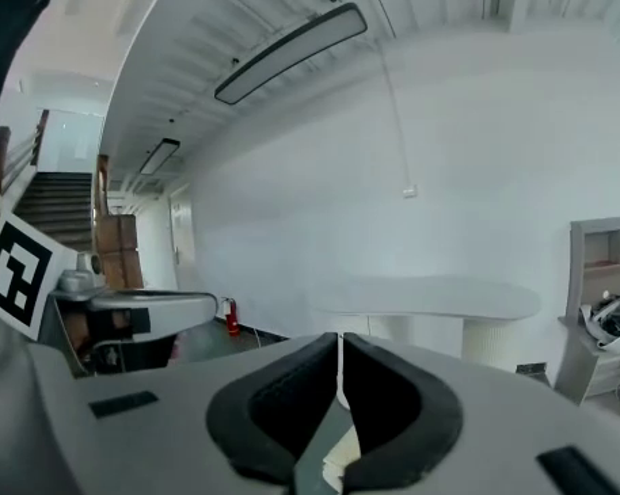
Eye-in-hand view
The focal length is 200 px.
Weighing point 210,259 against point 396,250 for camera distance, the nearer is point 396,250.
Between point 258,205 and point 234,88, the lens is nearest to point 234,88.
Relative to the camera, point 270,164 sits at a depth of 1.81 m.
